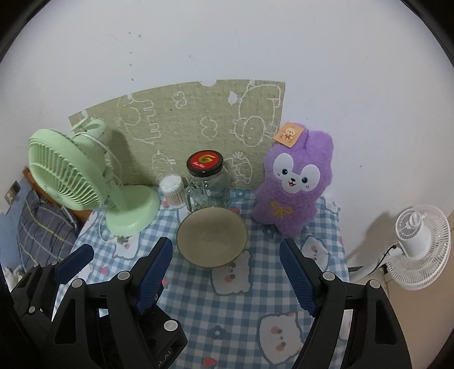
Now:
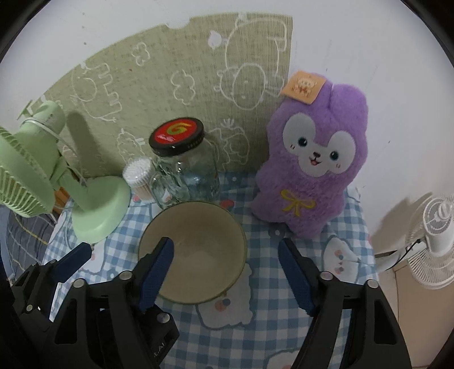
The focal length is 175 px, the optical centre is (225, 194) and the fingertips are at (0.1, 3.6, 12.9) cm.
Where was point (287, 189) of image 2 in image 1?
[274, 201]
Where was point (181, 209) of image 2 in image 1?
[204, 212]
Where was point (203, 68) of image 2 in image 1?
[223, 117]
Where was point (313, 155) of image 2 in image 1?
[291, 180]
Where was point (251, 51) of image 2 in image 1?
[256, 107]
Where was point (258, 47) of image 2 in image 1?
[261, 104]
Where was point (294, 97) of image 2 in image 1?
[281, 142]
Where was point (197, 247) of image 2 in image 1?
[214, 237]
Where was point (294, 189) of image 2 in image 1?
[278, 200]
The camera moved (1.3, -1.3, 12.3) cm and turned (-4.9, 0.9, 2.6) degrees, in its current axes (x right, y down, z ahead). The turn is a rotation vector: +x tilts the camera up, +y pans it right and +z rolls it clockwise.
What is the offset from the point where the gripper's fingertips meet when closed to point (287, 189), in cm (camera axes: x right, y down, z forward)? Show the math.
Match in image 1: (274, 201)
Lens distortion: too large to triangulate
Depth by eye ≈ 20.2 cm
Right of the camera ≈ 7.5 cm
Down from the camera ≈ -0.6 cm
Offset = (right, down, depth) − fingertips = (7.5, -0.6, 20.2) − (0.1, 3.6, 12.9) = (7.4, -4.2, 7.3) cm
Between the fingers? no
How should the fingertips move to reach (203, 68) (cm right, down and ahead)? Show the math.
Match in image 1: (223, 117)
Lens distortion: too large to triangulate
Depth by eye ≈ 18.6 cm
Right of the camera ≈ -3.0 cm
Down from the camera ≈ -16.6 cm
Offset = (right, down, depth) − fingertips = (-3.0, -16.6, 18.6) − (0.1, 3.6, 12.9) = (-3.1, -20.2, 5.7) cm
Between the fingers? no
